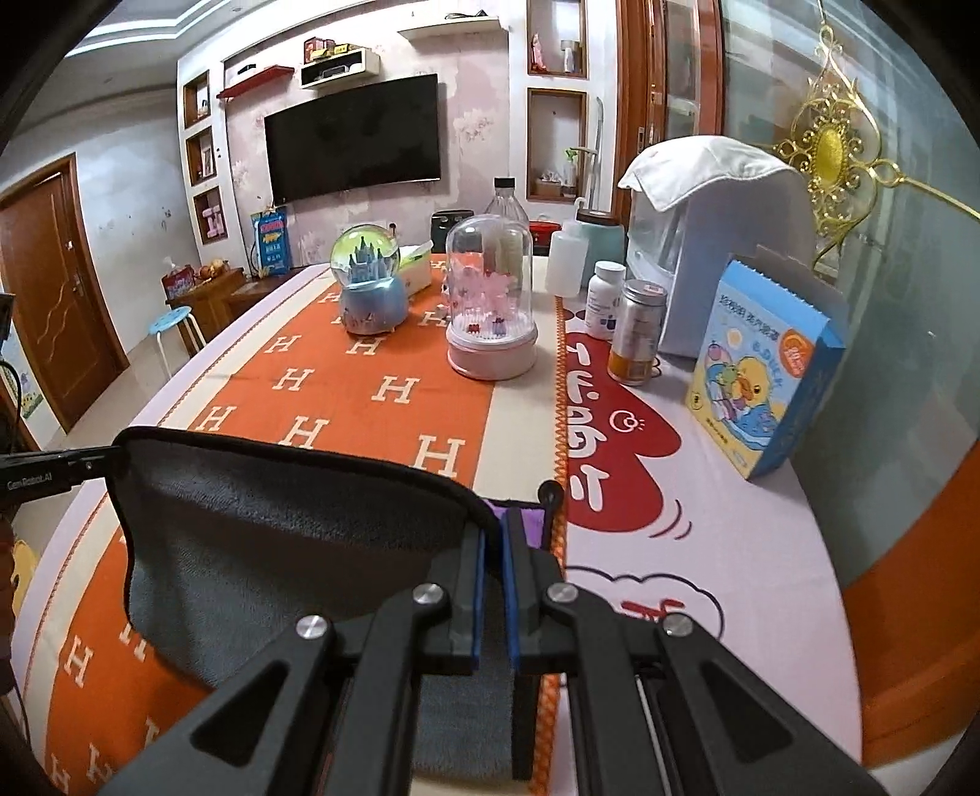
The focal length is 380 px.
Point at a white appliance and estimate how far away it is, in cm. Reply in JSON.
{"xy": [709, 197], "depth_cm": 29.6}
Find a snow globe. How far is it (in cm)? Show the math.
Location: (491, 332)
Edges: (447, 297), (531, 297)
Span in pixels = 531 - 447 = 84 px
Actual span ≈ 9.3 cm
Distance = focal length × actual span / span in pixels = 380 × 9.3 / 84 = 42.1 cm
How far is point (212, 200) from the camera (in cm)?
169.2
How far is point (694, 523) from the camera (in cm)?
27.0
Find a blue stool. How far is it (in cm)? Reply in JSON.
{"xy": [182, 313], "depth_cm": 151.3}
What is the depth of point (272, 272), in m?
2.011
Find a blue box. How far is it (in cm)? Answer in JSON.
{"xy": [773, 343], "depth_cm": 24.2}
